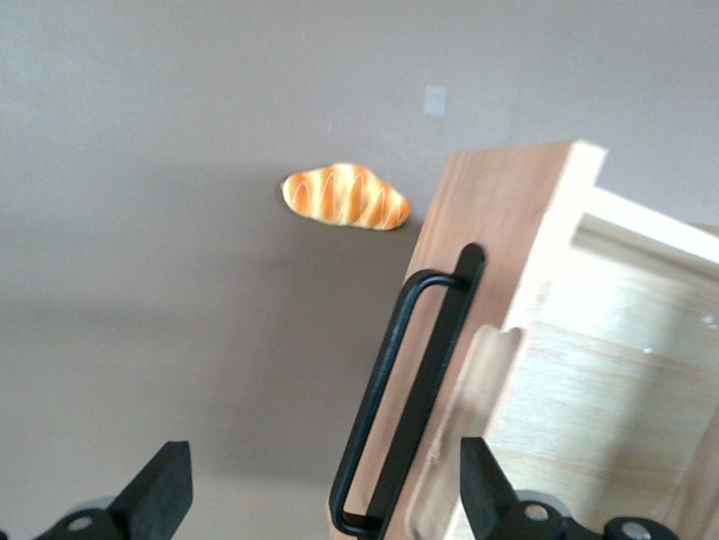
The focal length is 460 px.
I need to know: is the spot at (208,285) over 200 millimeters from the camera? yep
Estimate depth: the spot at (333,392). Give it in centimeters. 53.3
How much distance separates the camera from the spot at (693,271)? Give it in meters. 0.333
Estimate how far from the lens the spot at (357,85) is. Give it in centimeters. 47.3
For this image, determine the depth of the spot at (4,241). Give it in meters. 0.431
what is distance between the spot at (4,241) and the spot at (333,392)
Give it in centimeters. 36.6
